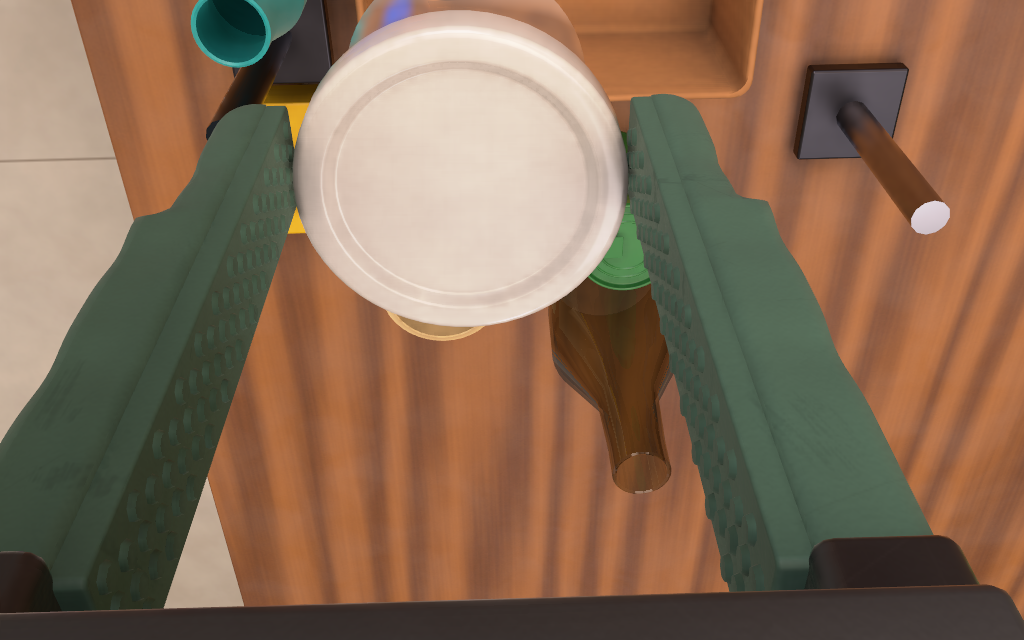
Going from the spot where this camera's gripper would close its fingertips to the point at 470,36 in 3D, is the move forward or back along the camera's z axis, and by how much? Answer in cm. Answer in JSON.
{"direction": "back", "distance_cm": 2.2}

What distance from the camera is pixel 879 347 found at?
2.371 ft

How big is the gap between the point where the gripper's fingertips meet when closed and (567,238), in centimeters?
2.5

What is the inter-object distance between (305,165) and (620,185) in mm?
52

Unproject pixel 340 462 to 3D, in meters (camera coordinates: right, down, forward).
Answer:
(-0.140, 0.117, 0.778)

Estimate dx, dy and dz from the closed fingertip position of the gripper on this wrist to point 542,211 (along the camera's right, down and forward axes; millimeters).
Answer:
(14, 12, -2)

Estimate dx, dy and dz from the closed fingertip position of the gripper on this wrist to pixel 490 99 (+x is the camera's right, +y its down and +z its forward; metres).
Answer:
(0.005, -0.005, -0.014)

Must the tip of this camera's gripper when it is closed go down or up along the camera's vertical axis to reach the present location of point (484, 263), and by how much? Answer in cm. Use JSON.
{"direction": "down", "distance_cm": 2.0}

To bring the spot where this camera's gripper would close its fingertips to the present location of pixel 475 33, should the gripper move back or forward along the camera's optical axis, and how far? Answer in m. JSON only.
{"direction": "back", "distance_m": 0.022}

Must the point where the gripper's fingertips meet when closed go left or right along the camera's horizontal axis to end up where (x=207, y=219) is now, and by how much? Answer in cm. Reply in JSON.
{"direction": "left", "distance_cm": 3.2}

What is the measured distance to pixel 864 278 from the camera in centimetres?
68.5

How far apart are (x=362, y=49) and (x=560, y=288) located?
0.054 m

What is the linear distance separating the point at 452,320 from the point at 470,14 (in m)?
0.055

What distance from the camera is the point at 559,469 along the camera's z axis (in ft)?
2.589

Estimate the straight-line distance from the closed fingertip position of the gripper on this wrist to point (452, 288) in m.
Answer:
0.026

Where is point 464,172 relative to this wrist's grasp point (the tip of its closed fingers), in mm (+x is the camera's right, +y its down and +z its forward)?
(1, 6, -6)

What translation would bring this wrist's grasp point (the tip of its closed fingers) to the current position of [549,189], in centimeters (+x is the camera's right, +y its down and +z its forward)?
(1.5, 0.8, -0.4)

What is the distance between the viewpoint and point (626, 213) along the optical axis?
538 mm

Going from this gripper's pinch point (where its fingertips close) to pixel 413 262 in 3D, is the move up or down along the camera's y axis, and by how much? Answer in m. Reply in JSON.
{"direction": "down", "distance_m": 0.020}

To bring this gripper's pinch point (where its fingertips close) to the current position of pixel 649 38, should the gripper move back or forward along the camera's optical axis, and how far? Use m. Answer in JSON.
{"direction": "forward", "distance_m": 0.395}
